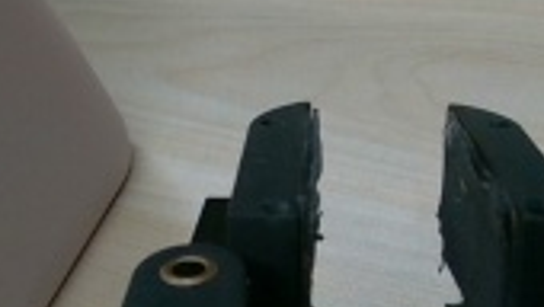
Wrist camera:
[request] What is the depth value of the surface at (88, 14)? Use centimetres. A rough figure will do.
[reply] around 28 centimetres
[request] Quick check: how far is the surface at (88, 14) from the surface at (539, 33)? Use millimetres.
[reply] around 173 millimetres
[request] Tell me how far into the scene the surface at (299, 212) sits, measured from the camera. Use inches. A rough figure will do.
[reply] around 3 inches
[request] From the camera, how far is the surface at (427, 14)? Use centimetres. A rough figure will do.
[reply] around 23 centimetres
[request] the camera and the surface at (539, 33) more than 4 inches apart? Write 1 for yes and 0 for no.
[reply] 1
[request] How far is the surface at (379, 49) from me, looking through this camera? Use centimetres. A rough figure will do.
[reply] around 23 centimetres
